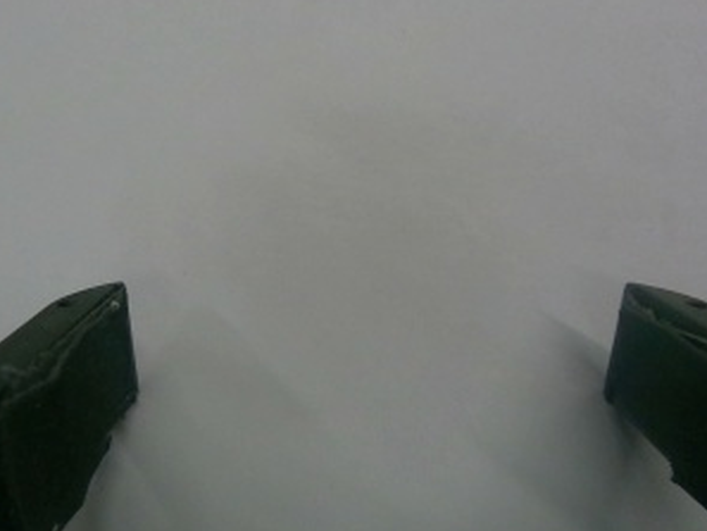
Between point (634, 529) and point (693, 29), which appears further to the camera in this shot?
point (693, 29)

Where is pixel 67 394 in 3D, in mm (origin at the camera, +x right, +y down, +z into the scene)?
(-38, 17, 66)

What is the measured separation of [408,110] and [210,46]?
2.34 inches

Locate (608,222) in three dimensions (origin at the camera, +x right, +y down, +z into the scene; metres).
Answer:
(0.059, -0.010, 0.123)

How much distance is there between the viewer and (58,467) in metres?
0.064

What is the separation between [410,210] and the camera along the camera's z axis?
0.400 feet

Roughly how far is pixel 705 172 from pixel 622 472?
0.255 ft

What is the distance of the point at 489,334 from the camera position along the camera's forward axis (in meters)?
0.109

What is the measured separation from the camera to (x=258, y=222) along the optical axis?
0.118 metres

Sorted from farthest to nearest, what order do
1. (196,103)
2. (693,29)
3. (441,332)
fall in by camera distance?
1. (693,29)
2. (196,103)
3. (441,332)

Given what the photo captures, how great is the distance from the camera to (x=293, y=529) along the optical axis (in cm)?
9.0

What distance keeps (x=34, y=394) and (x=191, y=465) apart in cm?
4.1

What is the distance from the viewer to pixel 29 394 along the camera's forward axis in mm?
59

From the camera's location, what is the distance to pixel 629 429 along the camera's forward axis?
0.102m

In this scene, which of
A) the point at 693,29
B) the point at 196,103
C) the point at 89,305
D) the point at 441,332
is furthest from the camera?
the point at 693,29

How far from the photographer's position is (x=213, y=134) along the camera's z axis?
130 millimetres

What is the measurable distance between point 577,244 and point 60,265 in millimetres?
116

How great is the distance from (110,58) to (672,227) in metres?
0.151

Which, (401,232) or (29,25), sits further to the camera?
(29,25)

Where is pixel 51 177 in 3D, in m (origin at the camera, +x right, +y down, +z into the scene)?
(-0.074, -0.021, 0.122)

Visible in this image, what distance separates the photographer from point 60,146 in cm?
12.6

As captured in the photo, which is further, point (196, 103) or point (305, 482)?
point (196, 103)

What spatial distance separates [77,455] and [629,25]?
0.176 m
